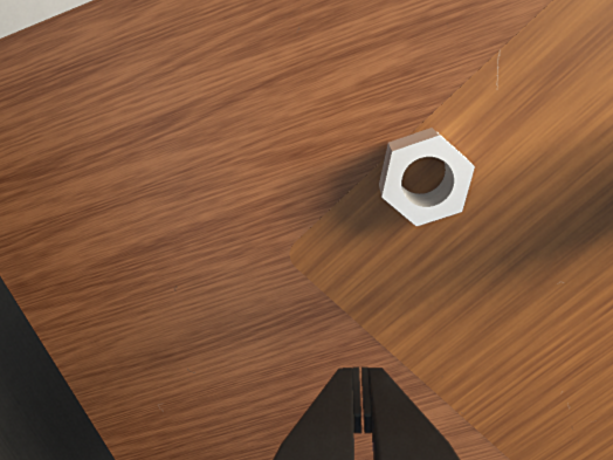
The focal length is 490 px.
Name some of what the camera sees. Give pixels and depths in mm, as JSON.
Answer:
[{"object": "nut", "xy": [436, 198], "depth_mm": 233}]

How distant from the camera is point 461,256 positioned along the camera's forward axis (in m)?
0.258

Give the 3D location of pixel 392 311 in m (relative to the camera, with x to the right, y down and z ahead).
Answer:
(0.048, 0.045, 0.272)

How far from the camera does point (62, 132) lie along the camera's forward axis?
24.7 centimetres

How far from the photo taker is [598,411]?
11.35 inches

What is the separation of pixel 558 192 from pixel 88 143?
0.238m

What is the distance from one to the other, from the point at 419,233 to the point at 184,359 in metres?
0.153

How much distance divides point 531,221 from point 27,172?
0.852 feet

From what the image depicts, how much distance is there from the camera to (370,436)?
306 mm

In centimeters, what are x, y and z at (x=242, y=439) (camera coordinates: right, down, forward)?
(-3.8, 12.8, 31.3)

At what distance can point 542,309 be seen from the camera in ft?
0.872

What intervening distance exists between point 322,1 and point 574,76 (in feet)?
0.405

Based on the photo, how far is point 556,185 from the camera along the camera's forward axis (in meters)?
0.240

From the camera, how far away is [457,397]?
0.291 meters

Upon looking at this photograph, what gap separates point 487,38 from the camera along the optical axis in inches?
8.52
